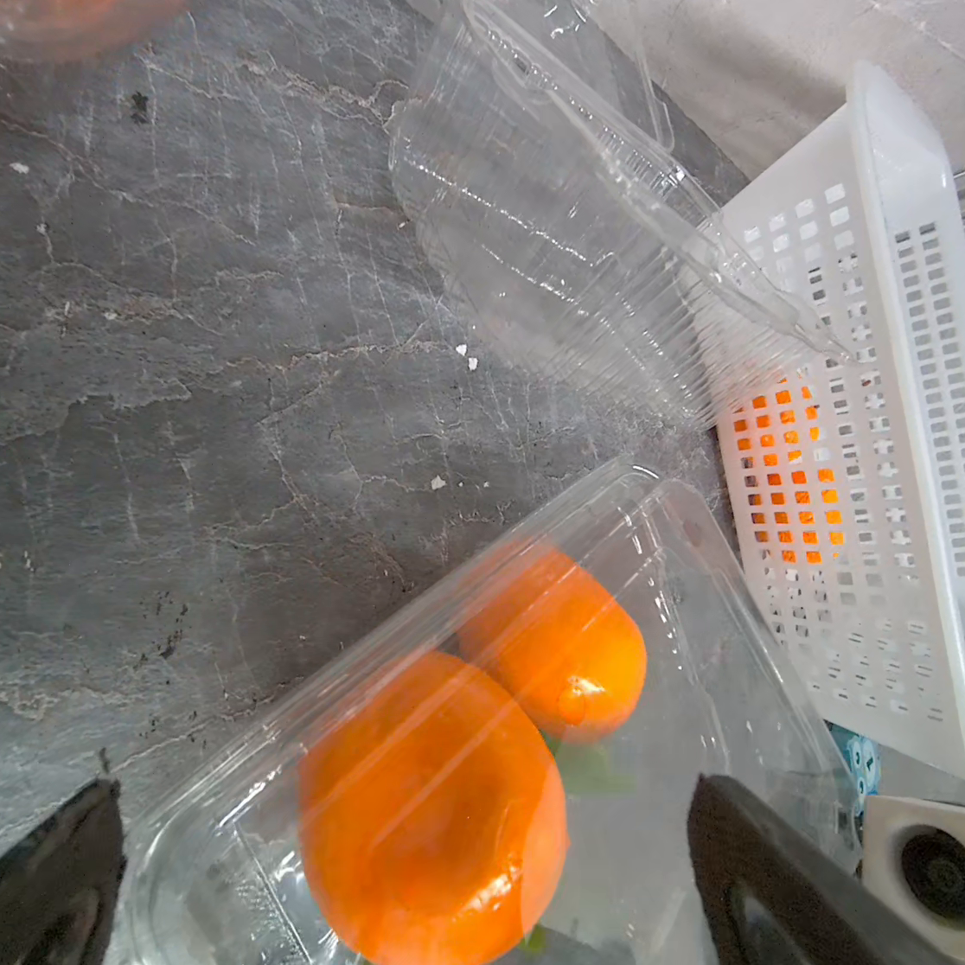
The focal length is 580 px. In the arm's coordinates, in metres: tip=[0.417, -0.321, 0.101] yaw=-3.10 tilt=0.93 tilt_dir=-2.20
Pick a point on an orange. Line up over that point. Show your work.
Orange: at (434, 837)
Going straight down, the gripper lands at: (218, 749)
Gap right in the picture ≈ 0.027 m
Gap up in the picture ≈ -0.013 m
Picture right, in the arm's axes = (cos(yaw), sin(yaw)) = (cos(-3.10), sin(-3.10)) = (-0.999, -0.042)
Picture up, in the arm's axes = (-sin(yaw), cos(yaw)) = (0.042, -0.999)
Move = gap right × picture right + gap up × picture up = 0.027 × (-0.999, -0.042) + (-0.013) × (0.042, -0.999) = (-0.028, 0.012) m
Goal = tip + move = (0.417, -0.321) + (-0.028, 0.012) = (0.389, -0.309) m
Distance to move = √((-0.028)² + 0.012²) = 0.030 m
Lined up before moving (within 0.02 m)? 0.030 ≥ 0.02, so no
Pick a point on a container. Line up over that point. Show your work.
Container: at (866, 459)
Going straight down, the gripper lands at: (218, 749)
Gap right in the picture ≈ 0.277 m
Gap up in the picture ≈ 0.105 m
Picture right, in the arm's axes = (cos(yaw), sin(yaw)) = (cos(-3.10), sin(-3.10)) = (-0.999, -0.042)
Picture up, in the arm's axes = (-sin(yaw), cos(yaw)) = (0.042, -0.999)
Move = gap right × picture right + gap up × picture up = 0.277 × (-0.999, -0.042) + 0.105 × (0.042, -0.999) = (-0.272, -0.117) m
Goal = tip + move = (0.417, -0.321) + (-0.272, -0.117) = (0.145, -0.438) m
Distance to move = √((-0.272)² + (-0.117)²) = 0.296 m
Lined up before moving (within 0.02 m)? 0.296 ≥ 0.02, so no
